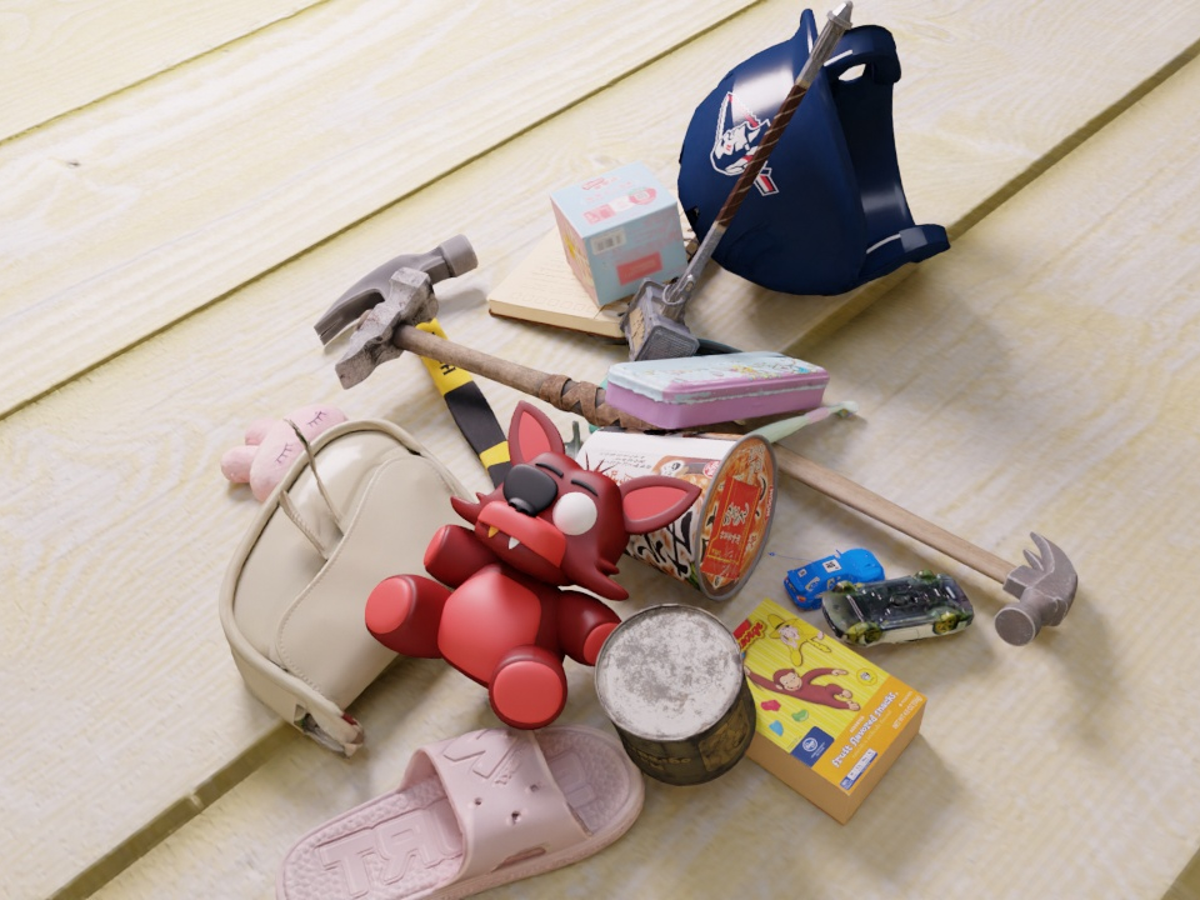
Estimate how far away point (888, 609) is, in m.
0.79
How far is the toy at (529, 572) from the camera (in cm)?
77.1
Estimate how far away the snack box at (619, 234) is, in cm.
104.7
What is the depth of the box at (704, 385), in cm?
91.1
